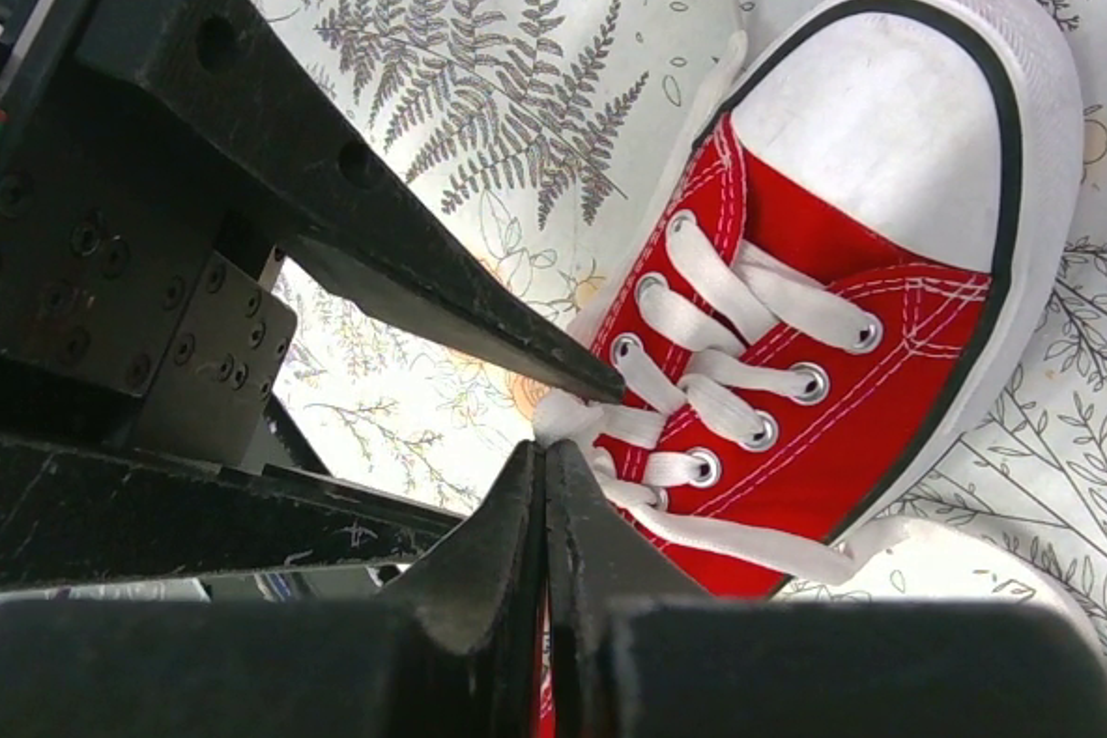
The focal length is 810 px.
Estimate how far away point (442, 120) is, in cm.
29.4
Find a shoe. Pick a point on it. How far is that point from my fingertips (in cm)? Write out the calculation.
Where the fingertips would meet: pixel (547, 454), depth ≈ 14.9 cm
Shoe: pixel (810, 322), depth ≈ 17.7 cm
Ahead = object depth − fingertip depth = 17.7 − 14.9 = 2.8 cm
Right of the fingertips ≈ 5.7 cm
Down from the fingertips ≈ -2.5 cm
Distance = √(ahead² + right² + down²) = √(2.8² + 5.7² + (-2.5)²) = 6.8 cm
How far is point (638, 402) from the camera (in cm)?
19.9
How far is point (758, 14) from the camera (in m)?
0.22
